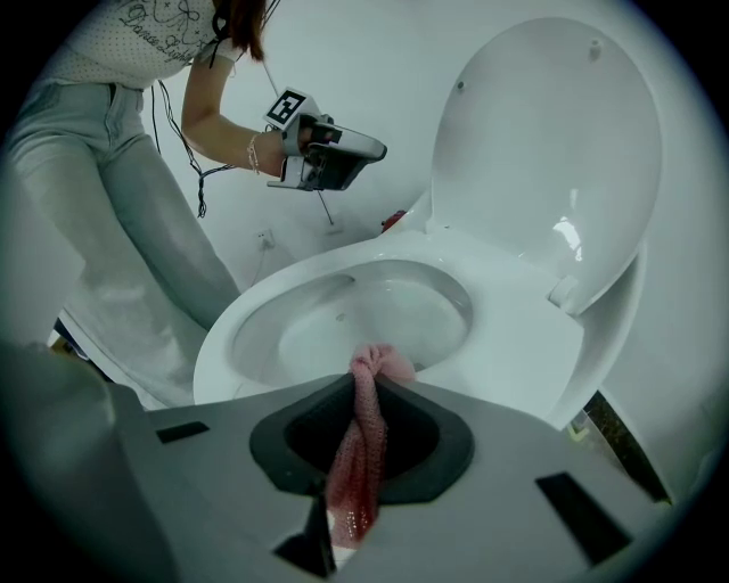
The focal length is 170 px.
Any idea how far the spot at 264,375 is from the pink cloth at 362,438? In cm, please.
Approx. 22.0 centimetres.
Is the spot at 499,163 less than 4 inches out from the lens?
No.
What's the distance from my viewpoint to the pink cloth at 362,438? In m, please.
Approx. 0.084 metres.
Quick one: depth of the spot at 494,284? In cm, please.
Approx. 17.4 centimetres.
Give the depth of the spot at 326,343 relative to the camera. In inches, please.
Approx. 12.6 inches.
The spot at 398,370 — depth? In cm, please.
Approx. 10.7 centimetres.
